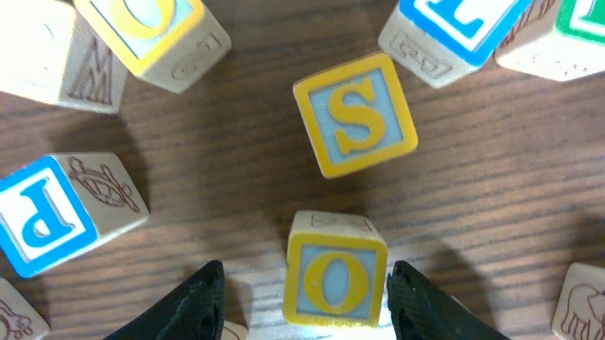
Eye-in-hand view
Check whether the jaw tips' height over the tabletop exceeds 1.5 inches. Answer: no
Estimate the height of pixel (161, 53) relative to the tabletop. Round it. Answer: 1 inch
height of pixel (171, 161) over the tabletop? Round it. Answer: 0 inches
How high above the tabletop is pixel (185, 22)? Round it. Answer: 1 inch
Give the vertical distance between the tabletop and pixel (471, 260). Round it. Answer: 0 inches
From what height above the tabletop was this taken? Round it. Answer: 5 inches
